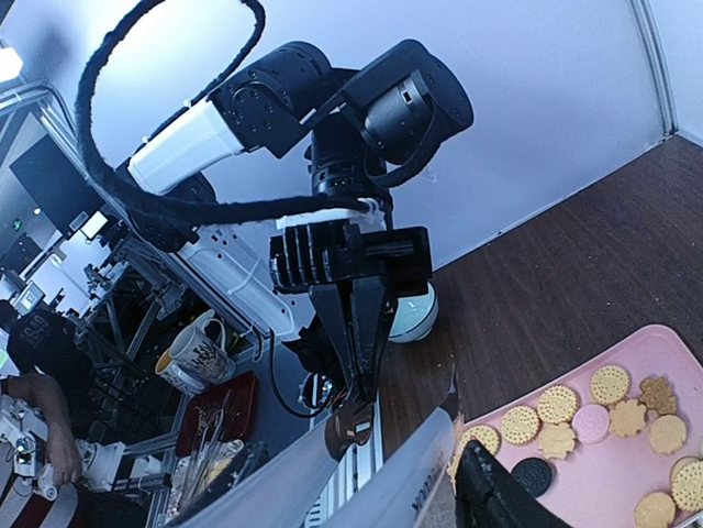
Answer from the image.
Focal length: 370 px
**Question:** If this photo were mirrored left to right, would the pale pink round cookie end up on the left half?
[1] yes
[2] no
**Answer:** [1] yes

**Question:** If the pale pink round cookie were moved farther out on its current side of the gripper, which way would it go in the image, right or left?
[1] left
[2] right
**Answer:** [2] right

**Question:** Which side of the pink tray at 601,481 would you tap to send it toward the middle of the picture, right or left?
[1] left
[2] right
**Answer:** [2] right

